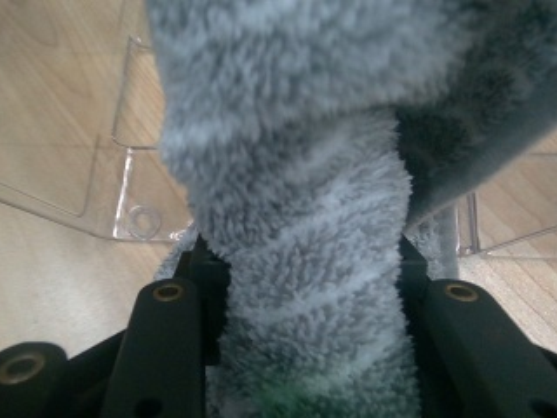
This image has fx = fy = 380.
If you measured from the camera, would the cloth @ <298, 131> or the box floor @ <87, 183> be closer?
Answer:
The cloth is nearer.
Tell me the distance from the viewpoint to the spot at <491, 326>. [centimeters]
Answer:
Its depth is about 6.4 cm.
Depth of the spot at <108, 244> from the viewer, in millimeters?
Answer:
It's about 168 mm away.
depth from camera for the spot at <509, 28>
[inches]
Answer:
Around 2.8 in.
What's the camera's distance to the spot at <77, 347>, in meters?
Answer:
It's roughly 0.157 m from the lens.
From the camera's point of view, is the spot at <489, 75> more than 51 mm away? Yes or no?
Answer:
Yes.
